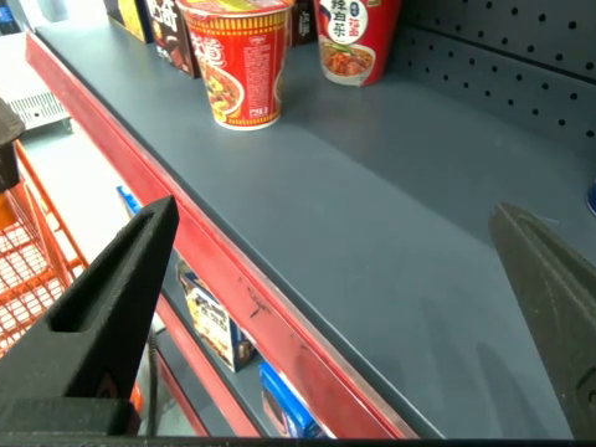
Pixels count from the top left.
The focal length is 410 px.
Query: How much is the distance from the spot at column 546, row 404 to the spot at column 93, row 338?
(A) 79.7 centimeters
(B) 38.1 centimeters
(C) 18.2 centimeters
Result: (C)
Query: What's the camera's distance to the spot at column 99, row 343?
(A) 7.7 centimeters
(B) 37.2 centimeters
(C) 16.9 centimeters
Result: (A)
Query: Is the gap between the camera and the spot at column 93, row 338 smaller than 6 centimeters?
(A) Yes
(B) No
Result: (B)
